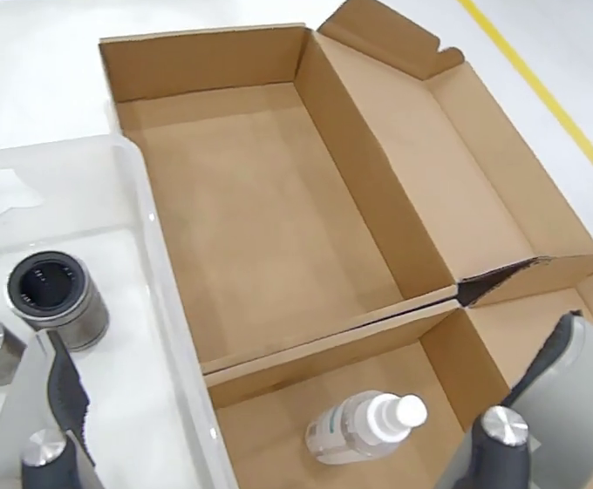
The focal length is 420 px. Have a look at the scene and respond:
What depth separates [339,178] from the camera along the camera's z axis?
1.461 feet

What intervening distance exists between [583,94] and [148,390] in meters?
2.17

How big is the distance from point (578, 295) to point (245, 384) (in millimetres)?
366

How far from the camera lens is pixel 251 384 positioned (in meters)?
0.29

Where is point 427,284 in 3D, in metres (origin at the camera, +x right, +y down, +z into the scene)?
(0.112, 0.034, 0.357)

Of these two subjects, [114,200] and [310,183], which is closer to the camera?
[114,200]

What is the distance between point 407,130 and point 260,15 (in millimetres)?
265

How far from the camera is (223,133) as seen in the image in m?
0.45

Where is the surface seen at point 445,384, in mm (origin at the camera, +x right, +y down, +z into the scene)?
(127, 119, 344)

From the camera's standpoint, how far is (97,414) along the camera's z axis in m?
0.29

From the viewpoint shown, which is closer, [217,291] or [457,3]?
[217,291]

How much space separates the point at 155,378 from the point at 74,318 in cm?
8.0

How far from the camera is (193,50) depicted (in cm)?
42.8

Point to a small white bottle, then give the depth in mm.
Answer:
(359, 426), 219 mm

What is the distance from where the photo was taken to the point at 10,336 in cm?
27.0

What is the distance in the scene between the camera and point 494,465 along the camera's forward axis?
0.07 meters

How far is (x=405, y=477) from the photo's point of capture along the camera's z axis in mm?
303

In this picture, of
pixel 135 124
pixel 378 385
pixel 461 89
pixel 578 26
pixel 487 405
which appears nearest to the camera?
pixel 487 405

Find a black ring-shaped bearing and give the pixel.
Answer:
(58, 295)
